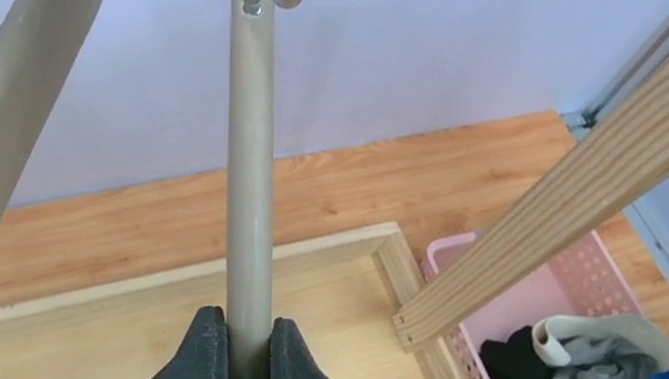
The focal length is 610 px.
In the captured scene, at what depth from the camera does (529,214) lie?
17.67 inches

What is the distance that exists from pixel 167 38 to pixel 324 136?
276 mm

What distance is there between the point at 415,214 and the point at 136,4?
42.4 cm

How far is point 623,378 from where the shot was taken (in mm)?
635

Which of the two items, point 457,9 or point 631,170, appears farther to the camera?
point 457,9

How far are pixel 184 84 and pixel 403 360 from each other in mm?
371

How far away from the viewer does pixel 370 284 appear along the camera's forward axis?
0.701 meters

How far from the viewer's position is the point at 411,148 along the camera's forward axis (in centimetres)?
84.1

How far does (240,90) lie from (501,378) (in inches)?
22.37

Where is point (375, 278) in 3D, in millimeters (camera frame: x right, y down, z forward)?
(45, 104, 707)

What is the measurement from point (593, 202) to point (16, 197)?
568 mm

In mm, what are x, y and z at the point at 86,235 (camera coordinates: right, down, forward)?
(-280, 50, 653)

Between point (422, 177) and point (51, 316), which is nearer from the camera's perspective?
point (51, 316)

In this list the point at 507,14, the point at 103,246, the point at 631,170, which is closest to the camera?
the point at 631,170

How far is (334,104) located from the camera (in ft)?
2.394

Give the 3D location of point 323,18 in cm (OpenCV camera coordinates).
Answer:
(-1.3, -16.2, 60.5)

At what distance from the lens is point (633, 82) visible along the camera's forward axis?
3.001 feet

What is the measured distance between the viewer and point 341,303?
677 millimetres

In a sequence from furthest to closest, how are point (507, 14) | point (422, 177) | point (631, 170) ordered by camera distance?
point (422, 177) → point (507, 14) → point (631, 170)

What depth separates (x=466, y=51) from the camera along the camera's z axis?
0.743 meters

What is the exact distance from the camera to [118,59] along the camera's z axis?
543mm

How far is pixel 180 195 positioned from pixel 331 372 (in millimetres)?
273
